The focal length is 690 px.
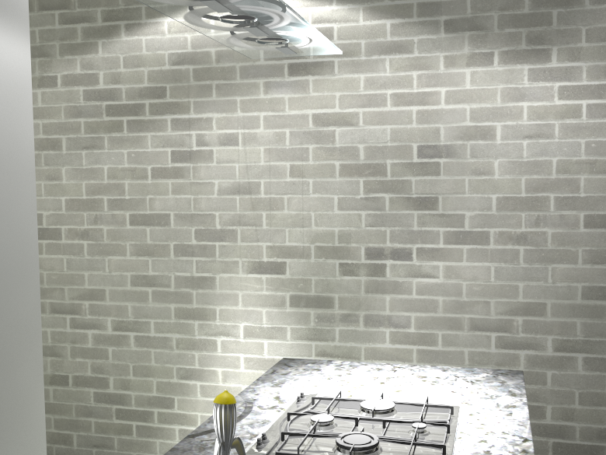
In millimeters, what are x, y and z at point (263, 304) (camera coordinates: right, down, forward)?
(-213, 419, 3756)

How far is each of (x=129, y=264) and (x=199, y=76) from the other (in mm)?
1128

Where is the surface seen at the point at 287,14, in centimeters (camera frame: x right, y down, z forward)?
(-3, -49, 159)

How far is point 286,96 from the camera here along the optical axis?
3.65 metres

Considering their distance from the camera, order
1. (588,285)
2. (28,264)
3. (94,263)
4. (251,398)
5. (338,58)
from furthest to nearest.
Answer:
(94,263)
(338,58)
(588,285)
(28,264)
(251,398)

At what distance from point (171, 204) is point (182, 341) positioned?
768 mm

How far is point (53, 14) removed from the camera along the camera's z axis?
4.00 m

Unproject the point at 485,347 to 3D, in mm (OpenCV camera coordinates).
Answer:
(921, 605, 3445)

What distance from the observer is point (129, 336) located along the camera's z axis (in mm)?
3990

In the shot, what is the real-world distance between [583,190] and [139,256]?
2400mm

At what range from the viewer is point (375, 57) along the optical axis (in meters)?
3.51

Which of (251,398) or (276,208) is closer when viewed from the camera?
(251,398)

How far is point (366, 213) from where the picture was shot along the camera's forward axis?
11.7 ft

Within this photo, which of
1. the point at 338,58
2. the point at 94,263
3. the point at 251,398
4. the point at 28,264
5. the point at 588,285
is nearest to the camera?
the point at 251,398

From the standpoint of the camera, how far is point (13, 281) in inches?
106

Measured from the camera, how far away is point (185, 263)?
3868 mm

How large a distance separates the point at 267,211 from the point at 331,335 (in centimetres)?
74

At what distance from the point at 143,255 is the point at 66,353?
2.58 ft

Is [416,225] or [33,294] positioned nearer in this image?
[33,294]

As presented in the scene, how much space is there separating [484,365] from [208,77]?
2.10m

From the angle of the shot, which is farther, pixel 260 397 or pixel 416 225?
pixel 416 225

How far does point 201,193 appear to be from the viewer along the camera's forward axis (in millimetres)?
3814

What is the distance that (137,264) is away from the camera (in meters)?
3.95
